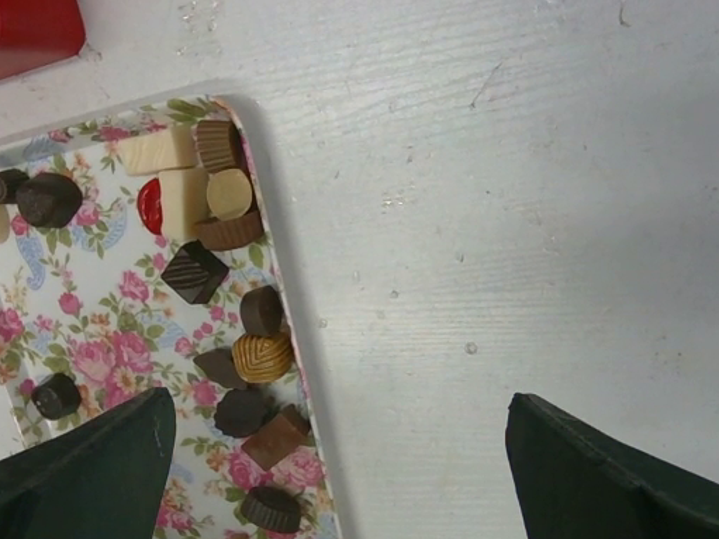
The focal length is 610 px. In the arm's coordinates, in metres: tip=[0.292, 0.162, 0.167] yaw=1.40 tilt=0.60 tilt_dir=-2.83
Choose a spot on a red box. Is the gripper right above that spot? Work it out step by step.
Red box: pixel (26, 34)
Going straight down, the gripper lands at: (446, 256)
Gap right in the image ~ -0.191 m
Gap up in the image ~ 0.099 m
Image right, in the arm's axes = (cos(yaw), sin(yaw)) = (cos(1.40), sin(1.40)) = (0.170, 0.985)
Image up, in the arm's axes = (-sin(yaw), cos(yaw)) = (-0.985, 0.170)
Move = gap right * image right + gap up * image up = -0.191 * (0.170, 0.985) + 0.099 * (-0.985, 0.170) = (-0.130, -0.171) m
Target = tip + move = (0.292, 0.162) + (-0.130, -0.171) = (0.162, -0.009) m
Distance to move = sqrt((-0.130)**2 + (-0.171)**2) = 0.215 m
Lined up (within 0.02 m)? 0.215 >= 0.02, so no
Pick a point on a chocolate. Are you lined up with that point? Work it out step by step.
Chocolate: pixel (196, 270)
Going straight down, the gripper lands at: (446, 256)
Gap right in the image ~ -0.127 m
Gap up in the image ~ -0.014 m
Image right, in the arm's axes = (cos(yaw), sin(yaw)) = (cos(1.40), sin(1.40)) = (0.170, 0.985)
Image up, in the arm's axes = (-sin(yaw), cos(yaw)) = (-0.985, 0.170)
Move = gap right * image right + gap up * image up = -0.127 * (0.170, 0.985) + (-0.014) * (-0.985, 0.170) = (-0.008, -0.127) m
Target = tip + move = (0.292, 0.162) + (-0.008, -0.127) = (0.284, 0.035) m
Distance to move = sqrt((-0.008)**2 + (-0.127)**2) = 0.127 m
Lined up (within 0.02 m)? 0.127 >= 0.02, so no
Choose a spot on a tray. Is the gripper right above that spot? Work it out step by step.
Tray: pixel (76, 308)
Going straight down, the gripper lands at: (446, 256)
Gap right in the image ~ -0.220 m
Gap up in the image ~ -0.048 m
Image right, in the arm's axes = (cos(yaw), sin(yaw)) = (cos(1.40), sin(1.40)) = (0.170, 0.985)
Image up, in the arm's axes = (-sin(yaw), cos(yaw)) = (-0.985, 0.170)
Move = gap right * image right + gap up * image up = -0.220 * (0.170, 0.985) + (-0.048) * (-0.985, 0.170) = (0.010, -0.225) m
Target = tip + move = (0.292, 0.162) + (0.010, -0.225) = (0.302, -0.063) m
Distance to move = sqrt(0.010**2 + (-0.225)**2) = 0.225 m
Lined up (within 0.02 m)? 0.225 >= 0.02, so no
